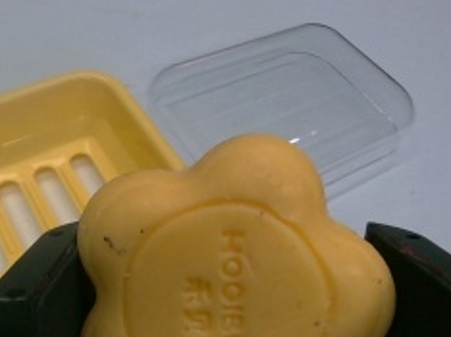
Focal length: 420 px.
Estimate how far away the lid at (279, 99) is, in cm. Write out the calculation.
True size ≈ 14.6 cm
Edge pixels: (162, 71), (404, 130)
Size in the image = √((404 − 162)² + (130 − 71)²) = 249 px
Distance = focal length × true size ÷ size in the image = 420 × 14.6 ÷ 249 = 24.6 cm
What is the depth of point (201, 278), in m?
0.071
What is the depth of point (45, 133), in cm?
19.5
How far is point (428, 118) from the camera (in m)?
0.249
